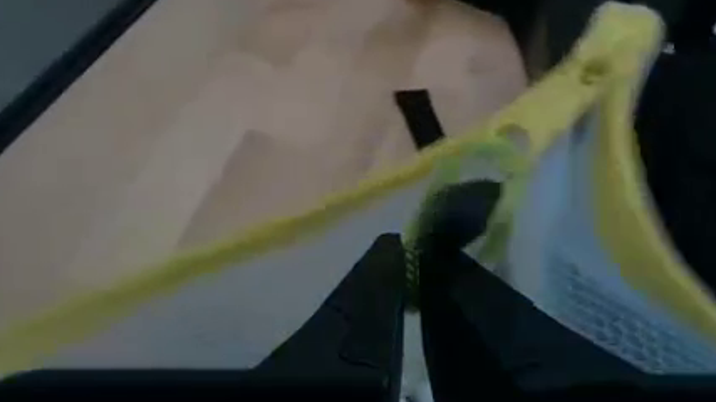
Camera-to-point (143, 223) range?
a. 0.586 meters
b. 0.310 meters
Answer: b
Camera-to-point (574, 354) range?
a. 0.063 meters
b. 0.019 meters
c. 0.028 meters
d. 0.042 meters
Answer: a
Camera-to-point (34, 183) range?
a. 1.409 meters
b. 0.309 meters
c. 0.512 meters
d. 0.850 meters
Answer: b
Camera-to-point (2, 106) range?
a. 0.230 meters
b. 0.111 meters
c. 0.160 meters
d. 0.332 meters
Answer: d
Camera-to-point (433, 347) range?
a. 0.091 meters
b. 0.044 meters
Answer: a
Camera-to-point (198, 196) range?
a. 0.545 meters
b. 0.117 meters
c. 0.195 meters
d. 0.326 meters
Answer: d
I want to know how far point (275, 59) is from the camera.
a. 0.183 meters
b. 0.401 meters
Answer: b
